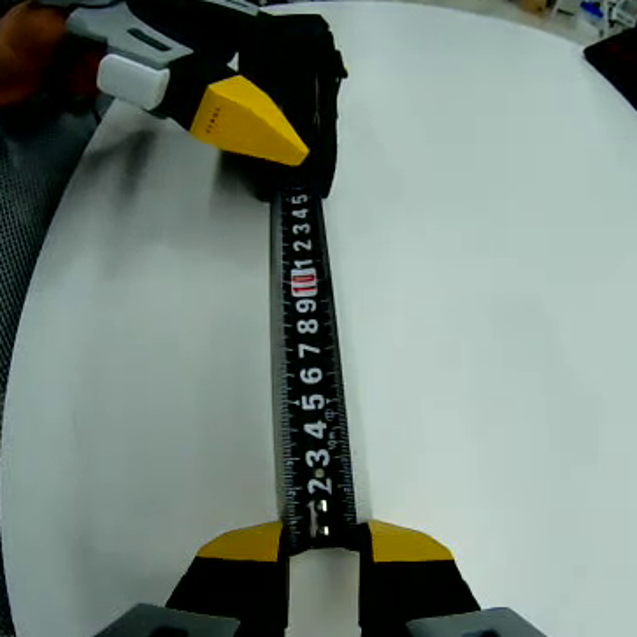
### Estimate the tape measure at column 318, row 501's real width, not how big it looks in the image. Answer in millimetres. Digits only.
22

